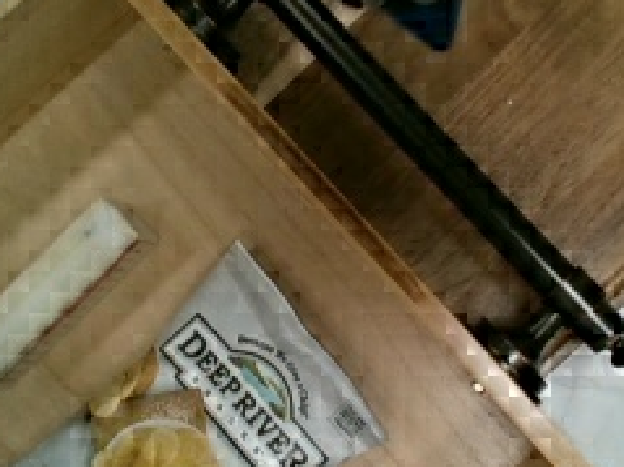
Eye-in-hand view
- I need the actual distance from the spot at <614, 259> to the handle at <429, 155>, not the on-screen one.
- around 13.0 centimeters
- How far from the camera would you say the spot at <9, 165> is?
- around 48.4 centimeters
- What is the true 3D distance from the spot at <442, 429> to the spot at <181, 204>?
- around 19.0 centimeters
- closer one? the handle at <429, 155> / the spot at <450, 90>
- the handle at <429, 155>
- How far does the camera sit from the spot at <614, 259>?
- around 42.8 centimeters
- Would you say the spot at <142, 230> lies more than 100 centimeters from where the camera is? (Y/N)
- N
